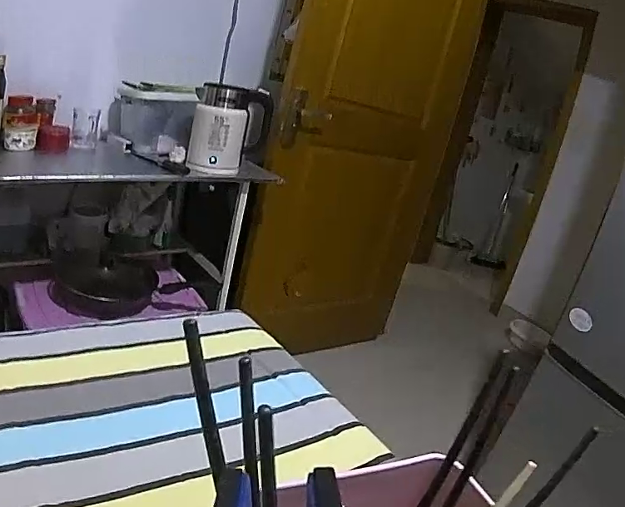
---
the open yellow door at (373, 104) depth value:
5.6 ft
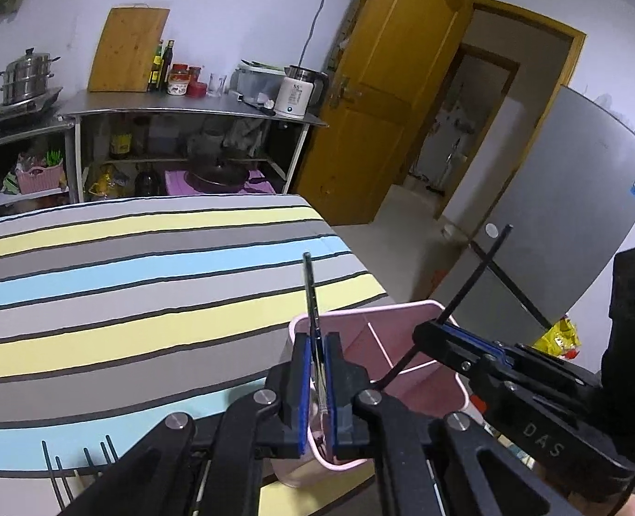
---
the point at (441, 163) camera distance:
11.8 ft
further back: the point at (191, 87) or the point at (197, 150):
The point at (197, 150)
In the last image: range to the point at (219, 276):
1.2 ft
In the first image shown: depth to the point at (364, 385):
6.3 ft
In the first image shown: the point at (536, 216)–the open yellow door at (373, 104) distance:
5.7 ft
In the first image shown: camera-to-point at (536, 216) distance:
9.7 ft
